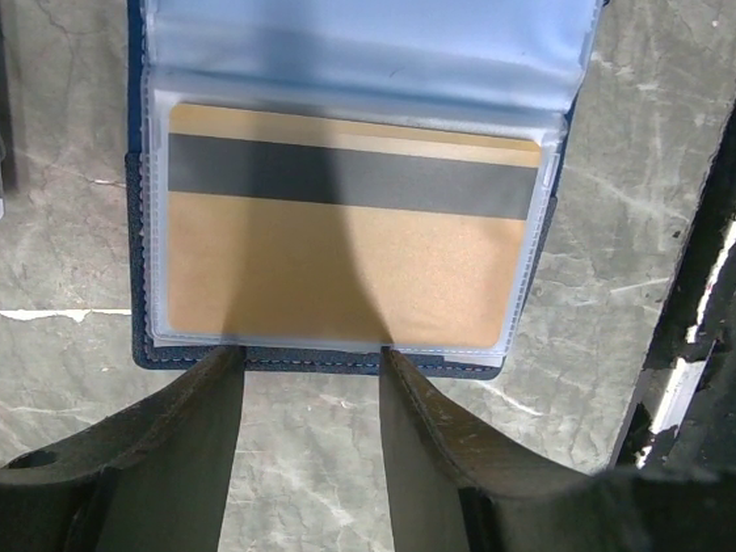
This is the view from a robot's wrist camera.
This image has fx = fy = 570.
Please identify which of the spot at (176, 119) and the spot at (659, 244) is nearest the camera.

spot at (176, 119)

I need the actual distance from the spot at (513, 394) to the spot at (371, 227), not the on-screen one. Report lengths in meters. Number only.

0.081

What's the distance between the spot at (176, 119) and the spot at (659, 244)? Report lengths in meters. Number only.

0.133

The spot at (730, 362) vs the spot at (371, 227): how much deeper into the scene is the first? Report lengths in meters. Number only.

0.050

